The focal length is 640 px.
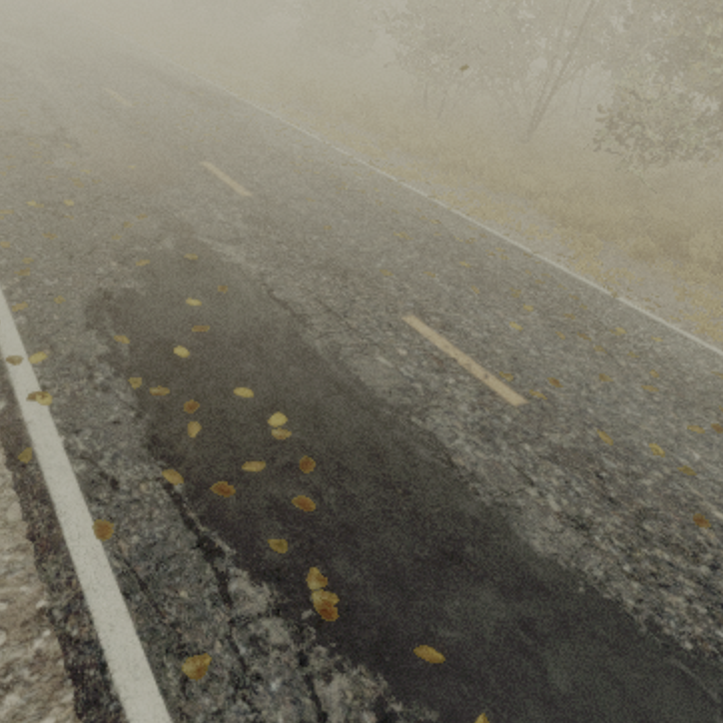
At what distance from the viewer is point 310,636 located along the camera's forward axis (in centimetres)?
358

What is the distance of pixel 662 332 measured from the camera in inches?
317

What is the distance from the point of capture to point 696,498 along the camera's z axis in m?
5.25

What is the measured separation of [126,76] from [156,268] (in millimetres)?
10303

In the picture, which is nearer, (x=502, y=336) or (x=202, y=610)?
(x=202, y=610)

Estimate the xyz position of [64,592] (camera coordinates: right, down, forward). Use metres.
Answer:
(-1.59, 1.19, 3.52)

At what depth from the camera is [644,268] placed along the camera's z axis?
10.6 meters

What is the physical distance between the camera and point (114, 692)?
3.17 meters

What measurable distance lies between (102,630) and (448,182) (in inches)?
423

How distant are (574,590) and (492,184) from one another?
32.4ft

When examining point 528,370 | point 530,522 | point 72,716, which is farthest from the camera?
point 528,370

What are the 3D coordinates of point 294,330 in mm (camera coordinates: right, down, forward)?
(-638, -320, 5964)

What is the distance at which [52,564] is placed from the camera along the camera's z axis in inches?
143

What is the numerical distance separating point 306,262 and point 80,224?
264 cm

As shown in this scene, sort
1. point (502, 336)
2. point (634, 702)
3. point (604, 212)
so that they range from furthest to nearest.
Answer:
point (604, 212), point (502, 336), point (634, 702)

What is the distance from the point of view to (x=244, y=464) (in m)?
4.42

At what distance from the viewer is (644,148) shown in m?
12.9

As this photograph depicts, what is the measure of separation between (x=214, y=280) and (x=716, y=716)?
4.96 metres

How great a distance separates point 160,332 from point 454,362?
2.69 meters

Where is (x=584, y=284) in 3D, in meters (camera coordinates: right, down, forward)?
(2.98, -1.11, 8.92)

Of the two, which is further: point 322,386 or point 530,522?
point 322,386

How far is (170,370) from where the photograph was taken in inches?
201

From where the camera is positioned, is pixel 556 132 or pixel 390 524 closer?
pixel 390 524
